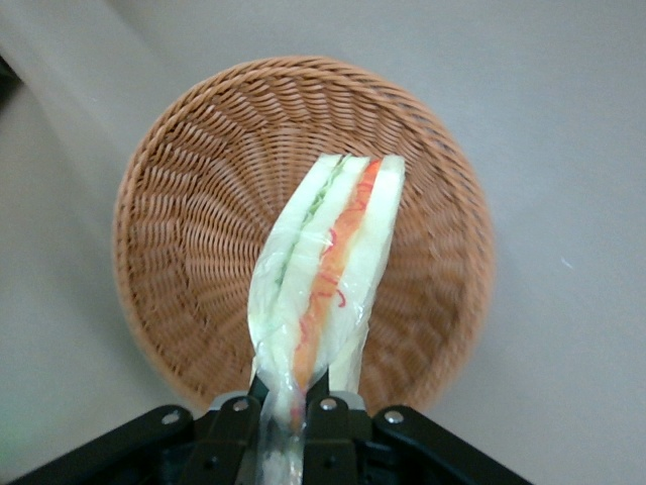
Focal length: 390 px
point column 111, row 418 depth estimate (cm): 40.5
dist point column 111, row 418 to point column 281, row 336 (cm): 36.6
range offset point column 438, row 419 behind point column 281, row 336 (cm): 19.7
range to point column 492, row 153 (cm): 30.2
estimated 3D distance, point column 438, row 419 to point column 104, row 358 (cm): 33.1
point column 225, row 55 vs point column 104, row 358 nearer: point column 225, row 55
point column 622, row 311 distance from viewpoint (cm): 29.9
